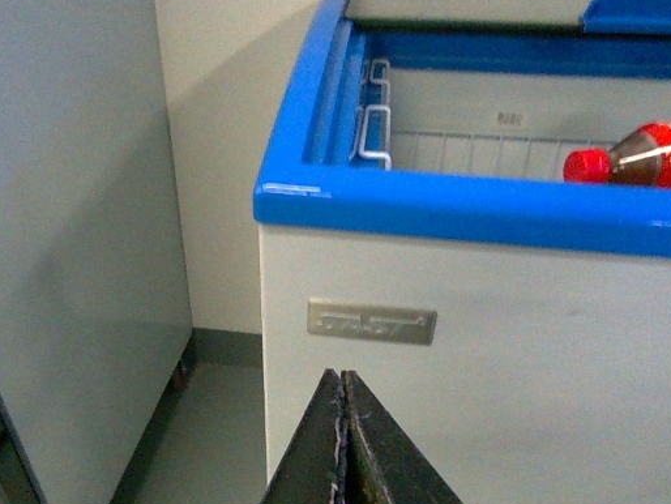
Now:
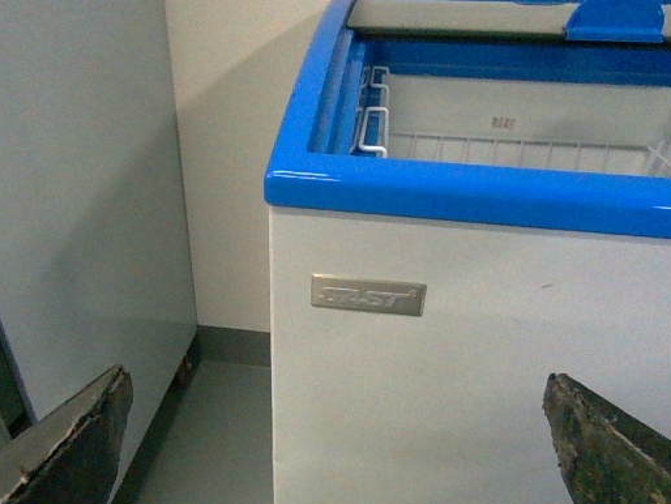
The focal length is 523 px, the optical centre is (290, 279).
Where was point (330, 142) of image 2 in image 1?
[328, 149]
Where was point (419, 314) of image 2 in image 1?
[428, 343]
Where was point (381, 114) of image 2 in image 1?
[383, 114]
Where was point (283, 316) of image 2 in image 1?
[277, 344]
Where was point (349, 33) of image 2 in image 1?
[347, 25]
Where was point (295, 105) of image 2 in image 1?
[288, 107]
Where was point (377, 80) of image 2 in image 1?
[378, 75]
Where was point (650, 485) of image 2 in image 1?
on the gripper
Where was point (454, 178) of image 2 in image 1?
[469, 193]
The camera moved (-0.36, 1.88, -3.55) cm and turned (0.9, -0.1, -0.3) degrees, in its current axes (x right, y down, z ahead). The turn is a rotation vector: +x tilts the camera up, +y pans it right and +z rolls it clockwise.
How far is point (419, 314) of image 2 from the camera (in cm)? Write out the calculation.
In image 1: (428, 343)
Lens distortion: small
Without the rotation = (428, 343) rotated by (-0.9, 0.1, 0.3) degrees = (429, 352)
Disparity in y = 352 - 314 = 38 px
Pixels from centre = 352 - 279 = 73 px
Depth = (focal length * move down - pixels from centre * move ahead) / disparity = (523 * 1.88 - 73 * (-3.55)) / 38 = (983.24 - (-259.15)) / 38 = 1242.39 / 38 = 32.7 cm
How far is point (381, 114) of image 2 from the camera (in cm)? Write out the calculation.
In image 1: (383, 114)
Lens distortion: small
Without the rotation = (383, 114) rotated by (-0.9, 0.1, 0.3) degrees = (384, 123)
Disparity in y = 123 - 114 = 9 px, too small to triangulate
Depth ≈ 51.4 cm
